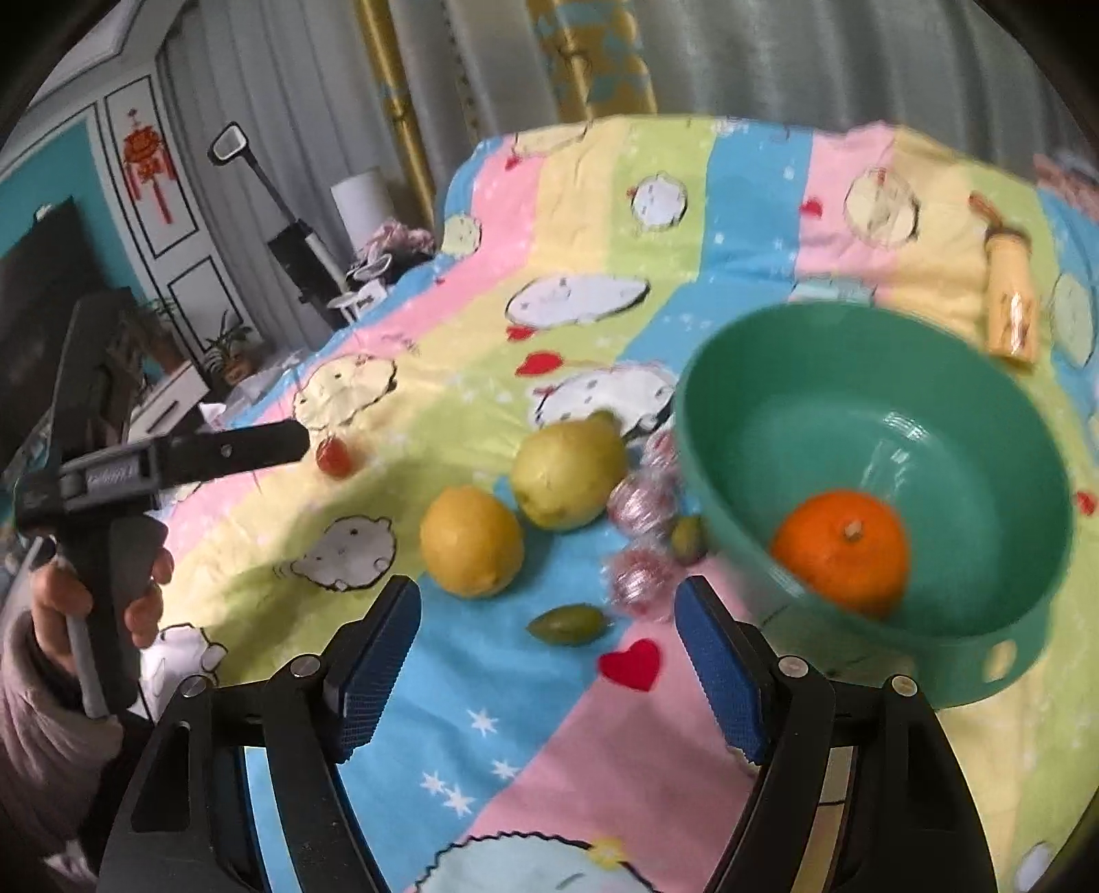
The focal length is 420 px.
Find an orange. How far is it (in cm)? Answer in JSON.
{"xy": [842, 550], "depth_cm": 12.8}
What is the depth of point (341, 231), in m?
1.25
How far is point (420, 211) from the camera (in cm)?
108.9
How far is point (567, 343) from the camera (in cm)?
37.9
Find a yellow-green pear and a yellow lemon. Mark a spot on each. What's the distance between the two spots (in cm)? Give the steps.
Yellow-green pear: at (567, 474), depth ≈ 20.5 cm
Yellow lemon: at (471, 541), depth ≈ 19.0 cm
Difference across the image ≈ 5.4 cm
Depth difference = 20.5 − 19.0 = 1.5 cm
Total distance = √(difference across the image² + depth difference²) = √(5.4² + 1.5²) = 5.6 cm
